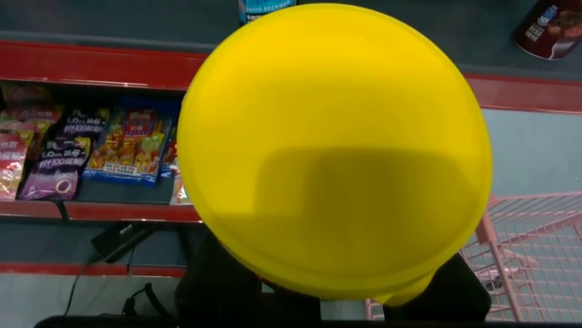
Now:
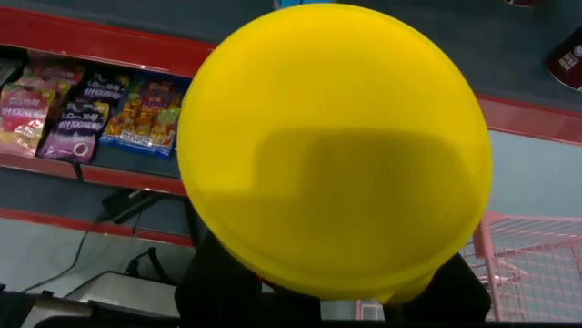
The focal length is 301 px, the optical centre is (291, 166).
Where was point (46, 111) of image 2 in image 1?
[25, 152]
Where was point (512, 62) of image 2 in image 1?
[481, 40]
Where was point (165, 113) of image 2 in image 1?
[149, 140]
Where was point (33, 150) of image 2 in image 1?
[13, 193]
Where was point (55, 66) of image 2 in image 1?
[33, 108]
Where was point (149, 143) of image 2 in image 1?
[134, 172]
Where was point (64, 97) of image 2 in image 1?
[43, 136]
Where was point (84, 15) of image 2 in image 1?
[49, 38]
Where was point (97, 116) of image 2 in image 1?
[79, 151]
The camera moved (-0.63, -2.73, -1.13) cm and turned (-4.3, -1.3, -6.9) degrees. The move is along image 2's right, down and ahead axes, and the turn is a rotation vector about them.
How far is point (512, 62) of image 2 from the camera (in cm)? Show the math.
Match in image 1: (481, 40)
Lens distortion: small
Without the rotation = (481, 40) rotated by (4.3, 1.3, 6.9) degrees = (513, 36)
Disparity in y = 36 - 62 = -26 px
Pixels from centre = 36 - 166 = -130 px
Depth = (focal length × move down - pixels from centre × move ahead) / disparity = (301 × (-2.73) - (-130) × (-1.13)) / (-26) = (-821.73 - 146.9) / (-26) = -968.63 / (-26) = 37.3 cm
